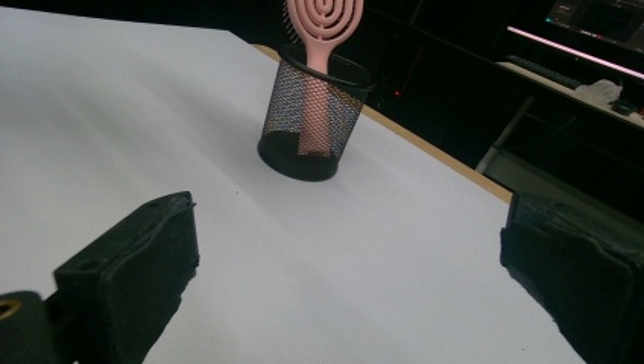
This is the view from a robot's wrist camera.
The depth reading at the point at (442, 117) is 1732 millimetres.
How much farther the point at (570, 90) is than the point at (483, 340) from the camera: 911 millimetres.
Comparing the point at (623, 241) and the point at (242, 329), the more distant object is the point at (242, 329).
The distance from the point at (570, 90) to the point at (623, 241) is 1374 millimetres.
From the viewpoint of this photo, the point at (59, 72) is 324 millimetres away.
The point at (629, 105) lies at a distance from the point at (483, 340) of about 1274 millimetres.
